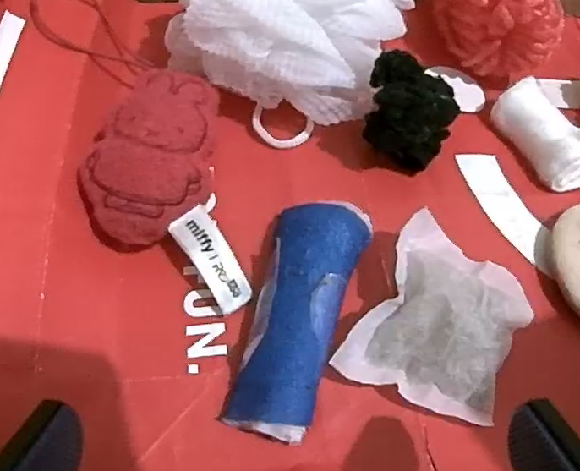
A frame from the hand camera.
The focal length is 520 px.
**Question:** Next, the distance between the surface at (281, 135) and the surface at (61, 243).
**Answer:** 9.4 centimeters

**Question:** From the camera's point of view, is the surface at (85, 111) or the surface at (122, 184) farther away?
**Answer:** the surface at (85, 111)

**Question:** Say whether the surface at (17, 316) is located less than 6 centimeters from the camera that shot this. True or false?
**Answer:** false

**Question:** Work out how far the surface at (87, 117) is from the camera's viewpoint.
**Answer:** 18.6 centimeters

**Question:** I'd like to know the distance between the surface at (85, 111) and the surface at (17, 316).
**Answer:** 8.6 centimeters

